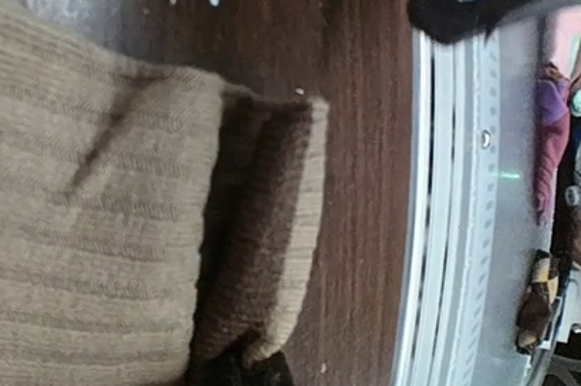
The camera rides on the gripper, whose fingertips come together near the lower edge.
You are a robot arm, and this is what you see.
Lining up with the tan-brown ribbed sock — what's the left/right and up/down move for the gripper, in millimeters?
36 mm to the left, 51 mm up
